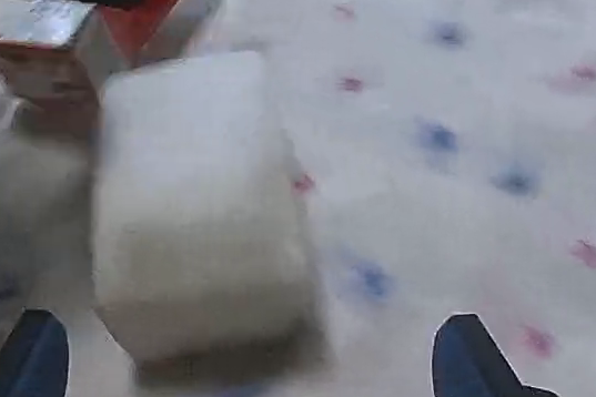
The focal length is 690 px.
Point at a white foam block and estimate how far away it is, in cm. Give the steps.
Location: (202, 246)
Edge pixels: (94, 222), (293, 188)
Size in the image = sqrt((293 - 94)^2 + (222 - 188)^2) = 202 px
True size ≈ 4.8 cm
Depth = focal length * true size / size in the image = 690 * 4.8 / 202 = 16.4 cm
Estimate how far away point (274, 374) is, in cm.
15.8
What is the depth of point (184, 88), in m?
0.183
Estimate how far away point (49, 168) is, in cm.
22.3
